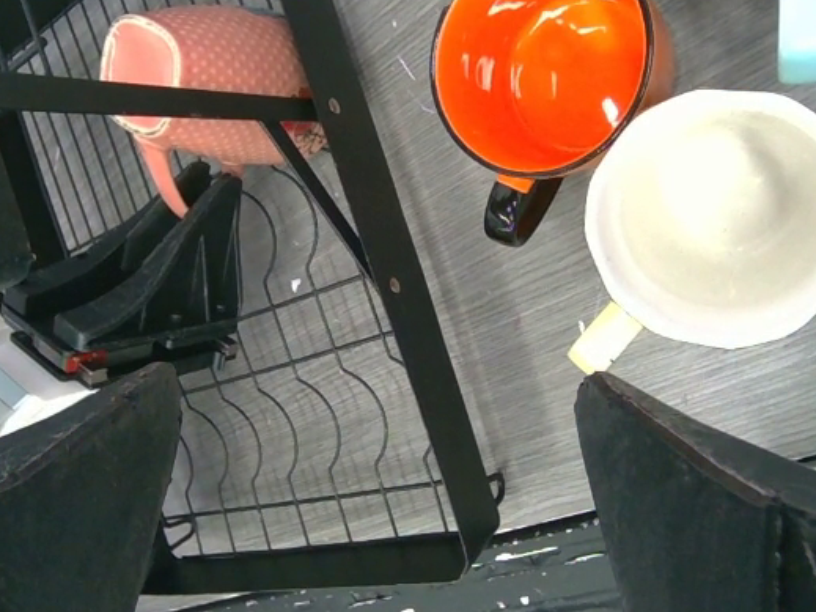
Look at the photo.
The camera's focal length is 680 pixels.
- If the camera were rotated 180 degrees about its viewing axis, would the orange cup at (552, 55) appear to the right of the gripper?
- no
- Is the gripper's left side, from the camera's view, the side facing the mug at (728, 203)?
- no
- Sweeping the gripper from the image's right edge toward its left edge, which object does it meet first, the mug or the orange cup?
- the mug
